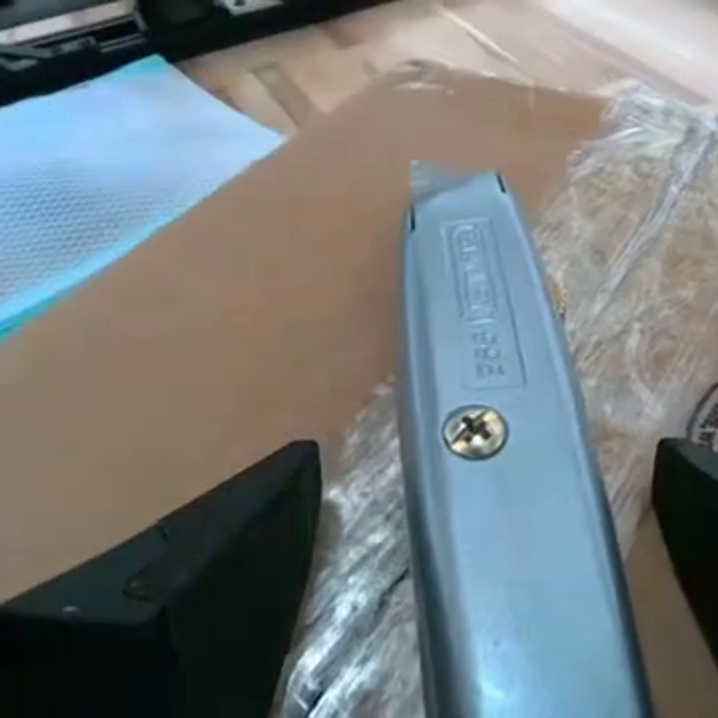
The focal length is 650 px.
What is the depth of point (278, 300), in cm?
14.1
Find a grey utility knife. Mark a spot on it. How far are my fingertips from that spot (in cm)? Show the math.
Where the fingertips would meet: pixel (499, 471), depth ≈ 10.9 cm
Grey utility knife: pixel (527, 637), depth ≈ 7.3 cm
Ahead = object depth - fingertip depth = 7.3 - 10.9 = -3.6 cm
Right of the fingertips ≈ 0.0 cm
Down from the fingertips ≈ 1.3 cm
Straight-line distance = √(ahead² + right² + down²) = √((-3.6)² + 0.0² + 1.3²) = 3.8 cm
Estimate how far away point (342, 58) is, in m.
0.45
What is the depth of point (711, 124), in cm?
16.5
